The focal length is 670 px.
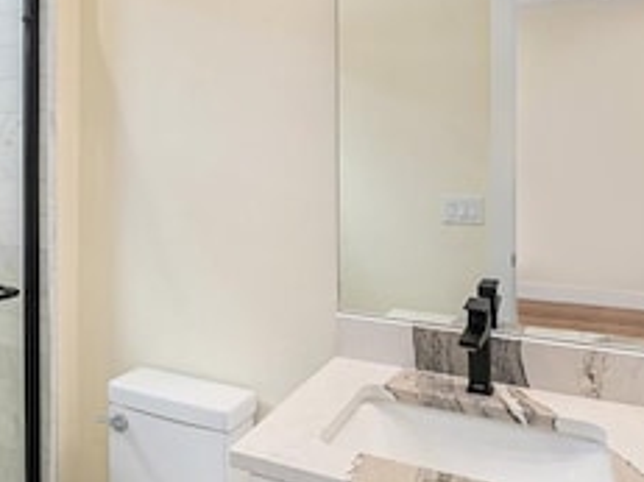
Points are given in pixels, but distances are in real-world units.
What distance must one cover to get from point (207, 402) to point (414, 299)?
0.51 meters

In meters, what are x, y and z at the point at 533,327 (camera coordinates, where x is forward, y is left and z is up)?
(1.44, -0.39, -0.16)

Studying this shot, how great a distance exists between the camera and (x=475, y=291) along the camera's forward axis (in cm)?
146

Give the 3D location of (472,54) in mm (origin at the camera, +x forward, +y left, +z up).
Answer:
(1440, -292, 392)

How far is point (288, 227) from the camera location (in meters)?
1.56

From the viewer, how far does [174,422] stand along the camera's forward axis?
1551 mm

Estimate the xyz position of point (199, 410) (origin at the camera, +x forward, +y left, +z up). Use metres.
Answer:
(1.52, 0.29, -0.37)

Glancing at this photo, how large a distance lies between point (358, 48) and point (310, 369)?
2.36 feet

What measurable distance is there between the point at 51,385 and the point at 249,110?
36.1 inches

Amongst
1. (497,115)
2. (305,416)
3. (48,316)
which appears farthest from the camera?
(48,316)

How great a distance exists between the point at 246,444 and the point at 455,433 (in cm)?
43

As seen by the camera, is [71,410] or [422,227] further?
[71,410]

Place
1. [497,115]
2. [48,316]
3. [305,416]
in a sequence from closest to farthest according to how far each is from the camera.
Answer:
[305,416] < [497,115] < [48,316]

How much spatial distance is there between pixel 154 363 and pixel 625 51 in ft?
4.17

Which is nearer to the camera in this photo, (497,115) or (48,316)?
(497,115)

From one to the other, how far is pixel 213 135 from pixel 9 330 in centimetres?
79

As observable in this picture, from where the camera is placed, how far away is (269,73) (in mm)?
1535

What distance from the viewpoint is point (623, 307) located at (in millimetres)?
1439

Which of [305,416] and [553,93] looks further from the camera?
[553,93]

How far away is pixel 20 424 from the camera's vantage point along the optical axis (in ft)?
5.82

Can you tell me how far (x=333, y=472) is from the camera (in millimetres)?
1002

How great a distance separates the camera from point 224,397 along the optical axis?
1569 mm

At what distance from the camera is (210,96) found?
1.59 m
